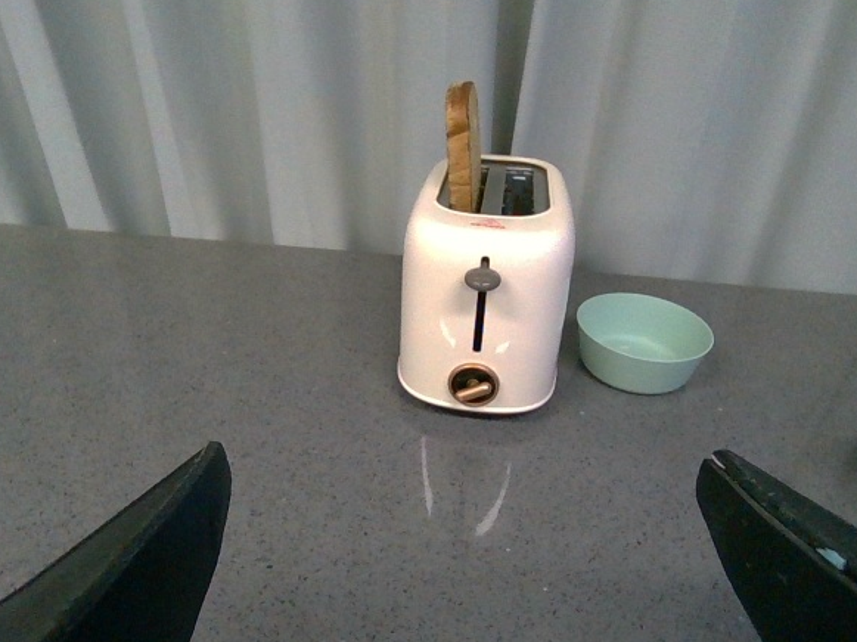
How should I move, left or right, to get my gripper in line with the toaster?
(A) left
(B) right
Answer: B
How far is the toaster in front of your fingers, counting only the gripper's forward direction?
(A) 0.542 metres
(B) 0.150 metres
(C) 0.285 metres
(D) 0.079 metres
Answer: C
